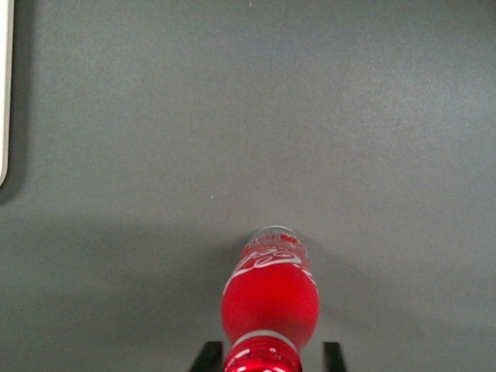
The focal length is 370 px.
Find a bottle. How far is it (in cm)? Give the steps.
Location: (270, 297)
Endpoints: (224, 327), (314, 327)
Apparent size = 314 - 224 = 90 px
True size: about 4.3 cm
Distance = focal length * true size / apparent size = 370 * 4.3 / 90 = 17.7 cm
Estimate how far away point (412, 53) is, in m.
0.282
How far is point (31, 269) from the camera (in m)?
0.293
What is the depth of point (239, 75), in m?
0.278
